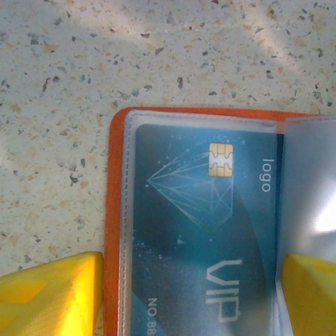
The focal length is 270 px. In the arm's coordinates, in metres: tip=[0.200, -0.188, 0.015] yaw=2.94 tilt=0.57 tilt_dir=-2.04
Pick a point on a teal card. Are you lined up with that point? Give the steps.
Teal card: at (190, 210)
Going straight down, the gripper lands at: (192, 267)
Error right in the picture: about -0.002 m
Error up in the picture: about 0.020 m
Picture right, in the arm's axes = (cos(yaw), sin(yaw)) = (cos(2.94), sin(2.94)) = (-0.980, 0.200)
Picture up, in the arm's axes = (-sin(yaw), cos(yaw)) = (-0.200, -0.980)
Move = error right * picture right + error up * picture up = -0.002 * (-0.980, 0.200) + 0.020 * (-0.200, -0.980) = (-0.002, -0.020) m
Goal = tip + move = (0.200, -0.188) + (-0.002, -0.020) = (0.198, -0.208) m
Length of the move = sqrt((-0.002)^2 + (-0.020)^2) = 0.02010 m
Lined up (within 0.02 m)? 0.02010 >= 0.02, so no
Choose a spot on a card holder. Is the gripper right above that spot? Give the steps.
Card holder: at (113, 230)
Going straight down, the gripper lands at: (192, 267)
Error right in the picture: about -0.027 m
Error up in the picture: about 0.013 m
Picture right, in the arm's axes = (cos(yaw), sin(yaw)) = (cos(2.94), sin(2.94)) = (-0.980, 0.200)
Picture up, in the arm's axes = (-sin(yaw), cos(yaw)) = (-0.200, -0.980)
Move = error right * picture right + error up * picture up = -0.027 * (-0.980, 0.200) + 0.013 * (-0.200, -0.980) = (0.024, -0.018) m
Goal = tip + move = (0.200, -0.188) + (0.024, -0.018) = (0.224, -0.206) m
Length of the move = sqrt(0.024^2 + (-0.018)^2) = 0.030 m
Lined up (within 0.02 m)? 0.030 >= 0.02, so no
